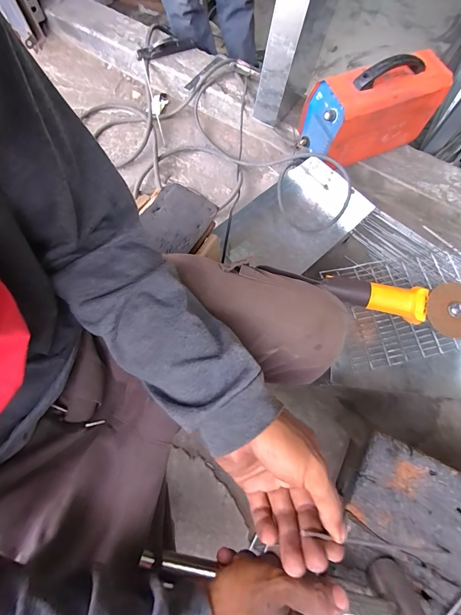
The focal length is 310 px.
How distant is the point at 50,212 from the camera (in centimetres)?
25.3

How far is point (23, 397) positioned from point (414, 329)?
0.665 metres

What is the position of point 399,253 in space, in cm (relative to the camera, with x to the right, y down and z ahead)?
(49.5, -16.3, 86.4)

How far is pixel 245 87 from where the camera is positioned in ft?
2.987

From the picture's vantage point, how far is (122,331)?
29.0 centimetres

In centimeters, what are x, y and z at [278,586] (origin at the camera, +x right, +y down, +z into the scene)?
(4.2, 22.4, 28.9)

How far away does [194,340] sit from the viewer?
0.283 metres

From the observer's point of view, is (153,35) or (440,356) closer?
(440,356)

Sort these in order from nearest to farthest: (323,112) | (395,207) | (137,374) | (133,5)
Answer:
1. (137,374)
2. (323,112)
3. (395,207)
4. (133,5)

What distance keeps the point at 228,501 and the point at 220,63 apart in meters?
1.183

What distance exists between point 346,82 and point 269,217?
0.366 meters

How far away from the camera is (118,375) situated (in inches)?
16.66

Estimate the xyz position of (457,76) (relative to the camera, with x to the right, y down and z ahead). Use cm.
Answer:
(107.0, -108.7, 124.9)

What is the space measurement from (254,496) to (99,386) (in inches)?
8.45

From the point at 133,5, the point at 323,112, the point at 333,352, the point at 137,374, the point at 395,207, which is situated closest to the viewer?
the point at 137,374

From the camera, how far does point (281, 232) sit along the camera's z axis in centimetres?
79.1

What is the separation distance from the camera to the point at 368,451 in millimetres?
389

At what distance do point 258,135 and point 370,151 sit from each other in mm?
368

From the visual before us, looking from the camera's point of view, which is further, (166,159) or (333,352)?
(166,159)

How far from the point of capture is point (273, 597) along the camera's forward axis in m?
0.285

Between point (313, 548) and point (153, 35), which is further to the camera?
point (153, 35)

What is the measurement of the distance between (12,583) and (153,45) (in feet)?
3.996

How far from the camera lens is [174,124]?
98.5 centimetres
